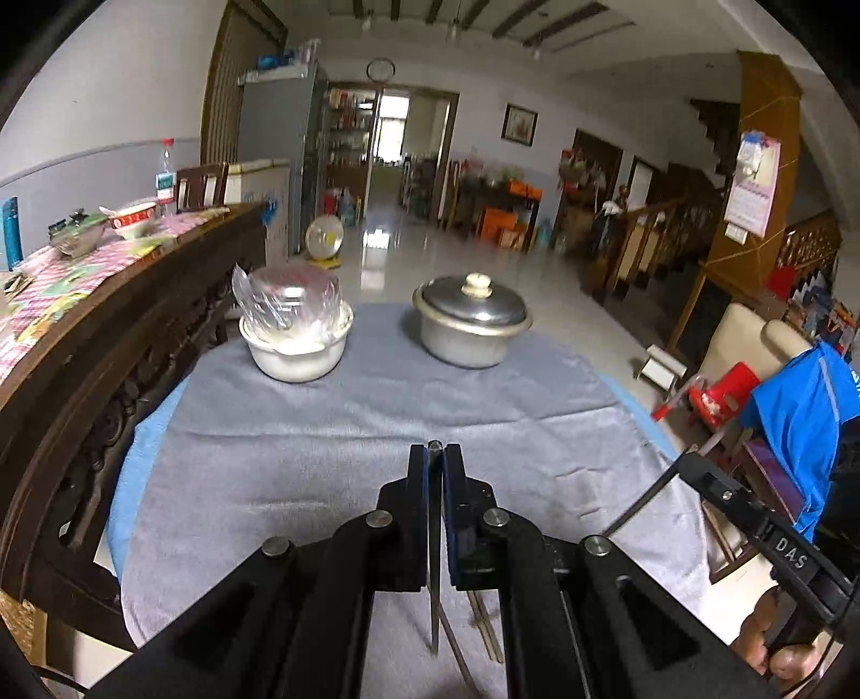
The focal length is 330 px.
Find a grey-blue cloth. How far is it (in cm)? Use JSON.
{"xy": [258, 457], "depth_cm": 35.6}
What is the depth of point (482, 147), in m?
3.726
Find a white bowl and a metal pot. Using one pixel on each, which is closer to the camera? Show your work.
White bowl: at (294, 362), depth ≈ 44.3 cm
Metal pot: at (470, 316), depth ≈ 52.3 cm
Compare the depths: 44.3 < 52.3
Closer: white bowl
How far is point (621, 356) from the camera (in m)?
2.032
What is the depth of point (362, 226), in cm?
375.1
